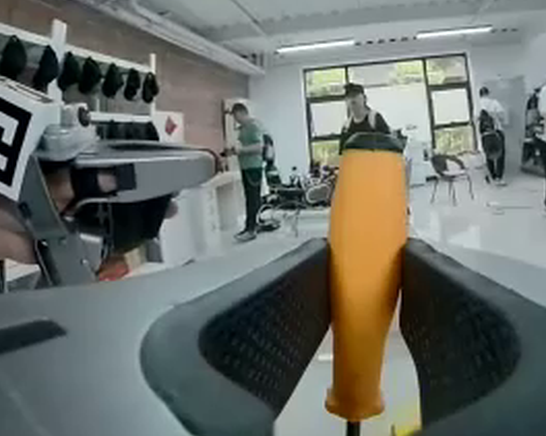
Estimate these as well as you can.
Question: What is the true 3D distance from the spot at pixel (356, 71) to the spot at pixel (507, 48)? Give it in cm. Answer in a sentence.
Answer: The vector from the spot at pixel (356, 71) to the spot at pixel (507, 48) has a length of 275.2 cm.

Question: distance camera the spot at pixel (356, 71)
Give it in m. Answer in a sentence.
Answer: The z-distance from the camera to the spot at pixel (356, 71) is 4.684 m.

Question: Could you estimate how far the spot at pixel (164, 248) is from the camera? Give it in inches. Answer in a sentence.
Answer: The camera is separated from the spot at pixel (164, 248) by 123.3 in.

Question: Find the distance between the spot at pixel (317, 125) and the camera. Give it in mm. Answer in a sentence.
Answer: The spot at pixel (317, 125) lies at roughly 5250 mm from the camera.

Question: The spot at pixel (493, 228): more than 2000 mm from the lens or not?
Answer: Yes

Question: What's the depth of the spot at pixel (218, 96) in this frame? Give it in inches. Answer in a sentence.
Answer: The spot at pixel (218, 96) has a depth from the camera of 209.5 in.

